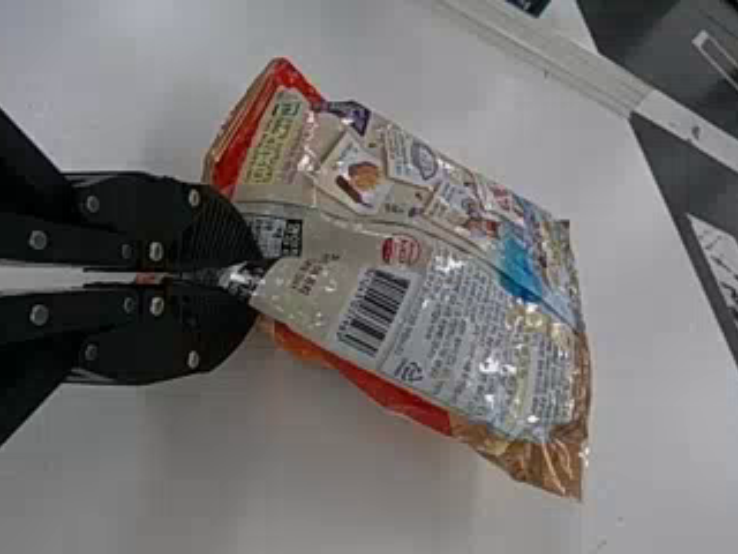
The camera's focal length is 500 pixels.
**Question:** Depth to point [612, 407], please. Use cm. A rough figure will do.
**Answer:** Estimated at 32 cm.

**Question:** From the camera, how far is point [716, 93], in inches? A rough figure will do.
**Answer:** Looks like 164 in.

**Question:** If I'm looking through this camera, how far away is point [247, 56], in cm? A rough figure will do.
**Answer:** Depth: 35 cm.

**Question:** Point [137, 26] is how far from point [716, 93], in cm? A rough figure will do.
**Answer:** Straight line: 524 cm.

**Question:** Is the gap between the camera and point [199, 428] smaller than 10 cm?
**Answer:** no

